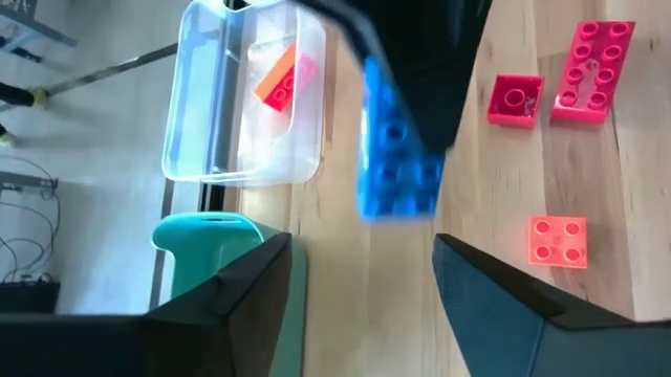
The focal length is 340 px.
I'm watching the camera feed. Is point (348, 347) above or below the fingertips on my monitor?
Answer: Below.
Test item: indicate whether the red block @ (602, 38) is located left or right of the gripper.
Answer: right
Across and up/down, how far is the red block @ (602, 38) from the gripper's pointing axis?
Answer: 16.4 cm right, then 7.5 cm up.
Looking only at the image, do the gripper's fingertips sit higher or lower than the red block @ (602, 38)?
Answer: Lower.
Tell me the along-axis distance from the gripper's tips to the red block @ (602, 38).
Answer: 14.8 cm forward.
